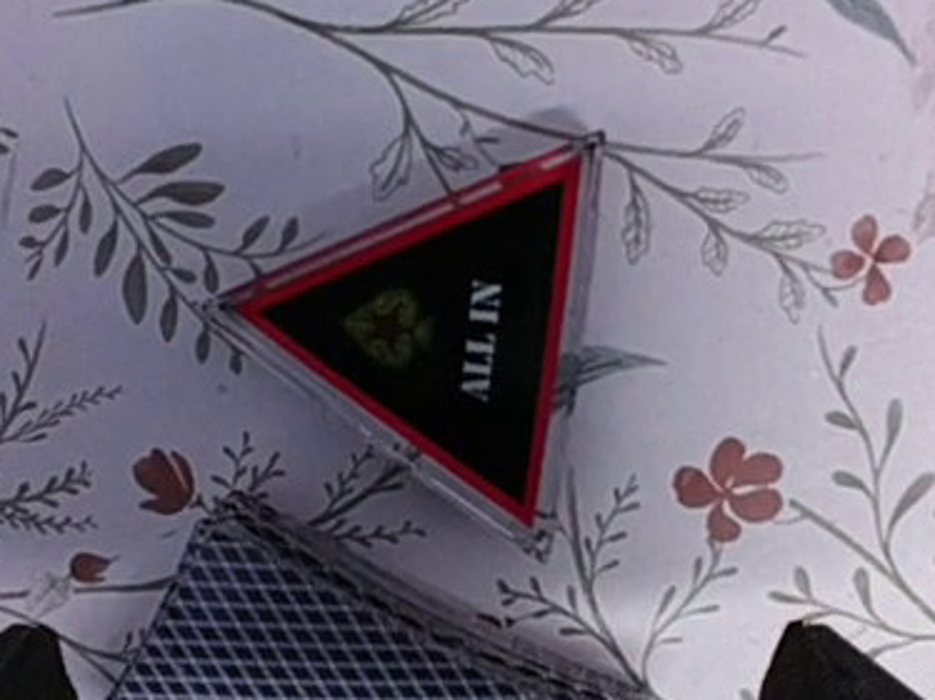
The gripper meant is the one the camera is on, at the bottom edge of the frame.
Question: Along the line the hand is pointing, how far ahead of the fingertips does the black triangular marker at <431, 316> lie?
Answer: about 54 mm

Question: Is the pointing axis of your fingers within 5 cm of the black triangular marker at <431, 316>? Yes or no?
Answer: yes

